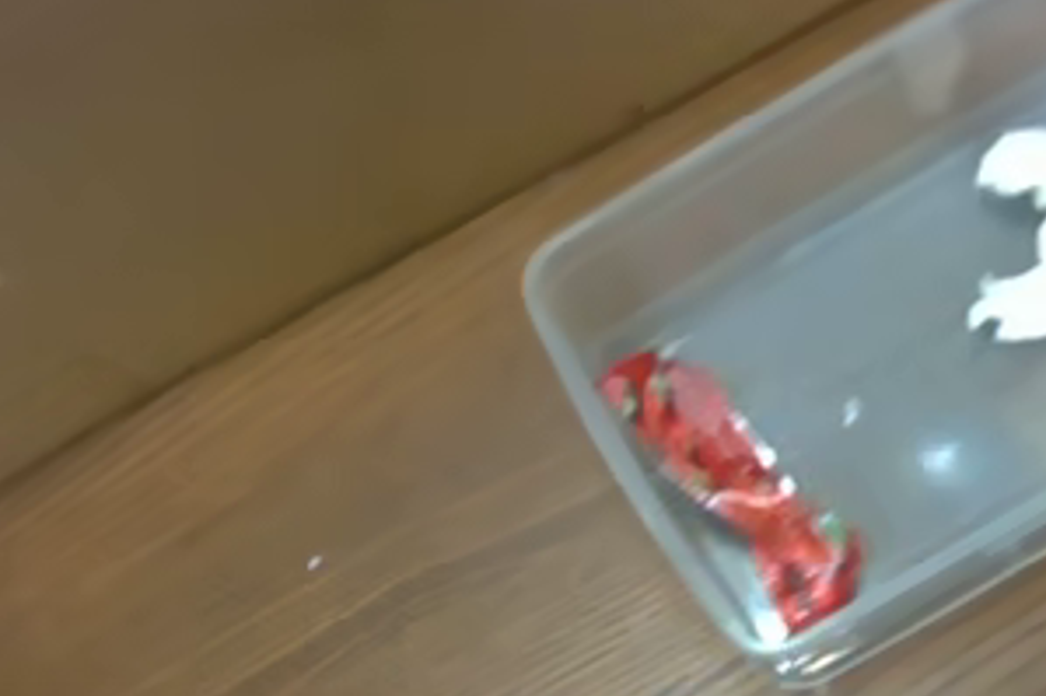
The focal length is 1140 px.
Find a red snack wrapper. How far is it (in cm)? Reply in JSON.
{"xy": [662, 393], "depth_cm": 47.2}
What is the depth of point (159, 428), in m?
0.57
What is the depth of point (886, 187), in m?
0.52
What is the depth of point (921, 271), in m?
0.51
